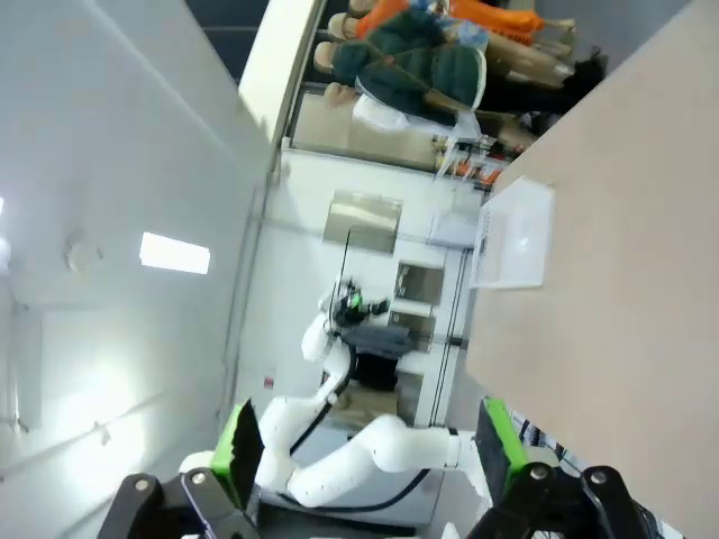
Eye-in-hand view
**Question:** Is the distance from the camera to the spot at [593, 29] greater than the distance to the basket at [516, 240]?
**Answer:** Yes.

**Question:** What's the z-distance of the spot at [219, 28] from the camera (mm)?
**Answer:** 3935 millimetres.

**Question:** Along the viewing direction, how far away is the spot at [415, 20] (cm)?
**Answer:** 179.5 centimetres.

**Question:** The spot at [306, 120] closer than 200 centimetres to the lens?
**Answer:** No.

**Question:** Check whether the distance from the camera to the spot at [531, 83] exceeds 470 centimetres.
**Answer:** No.

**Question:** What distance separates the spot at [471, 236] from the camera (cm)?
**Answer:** 394.4 centimetres.

